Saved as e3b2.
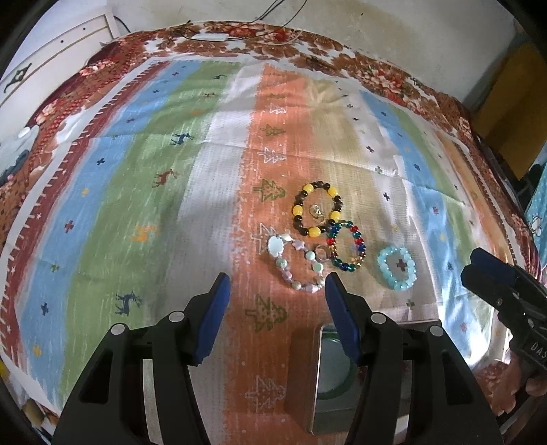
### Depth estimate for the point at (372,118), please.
45.0 centimeters

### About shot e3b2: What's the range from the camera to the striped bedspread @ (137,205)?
21.5 centimeters

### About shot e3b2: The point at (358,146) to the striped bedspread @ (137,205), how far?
38.0 centimeters

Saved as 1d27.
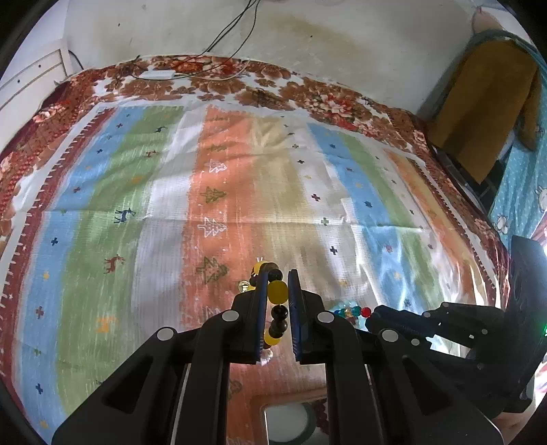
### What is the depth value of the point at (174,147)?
37.9 centimeters

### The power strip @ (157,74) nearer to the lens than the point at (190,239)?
no

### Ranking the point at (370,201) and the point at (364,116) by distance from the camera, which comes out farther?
the point at (364,116)

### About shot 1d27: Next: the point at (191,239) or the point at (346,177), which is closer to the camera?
the point at (191,239)

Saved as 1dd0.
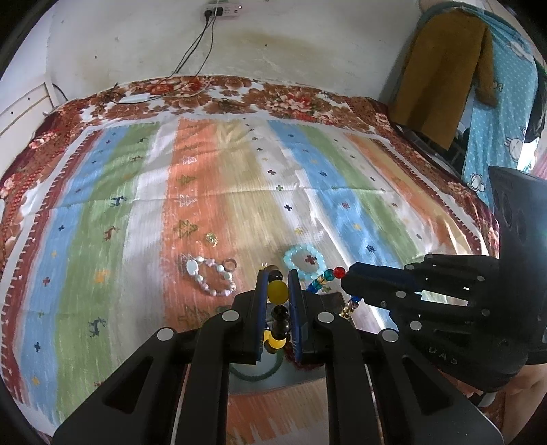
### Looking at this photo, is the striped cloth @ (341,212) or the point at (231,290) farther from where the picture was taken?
the striped cloth @ (341,212)

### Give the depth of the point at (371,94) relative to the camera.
109.8 centimeters

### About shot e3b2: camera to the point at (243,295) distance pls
19.6 centimeters

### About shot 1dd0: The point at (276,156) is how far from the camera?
52.9 centimeters

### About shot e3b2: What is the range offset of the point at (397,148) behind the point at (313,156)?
8.1 centimeters

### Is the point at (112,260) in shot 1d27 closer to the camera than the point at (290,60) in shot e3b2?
yes

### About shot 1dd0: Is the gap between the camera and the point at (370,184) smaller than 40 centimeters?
no

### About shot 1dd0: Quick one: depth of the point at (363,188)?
53.6 centimeters

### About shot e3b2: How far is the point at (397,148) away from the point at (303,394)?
48.8 centimeters

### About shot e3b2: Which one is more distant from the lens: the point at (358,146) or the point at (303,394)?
the point at (358,146)

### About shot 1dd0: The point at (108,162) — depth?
38.4 centimeters

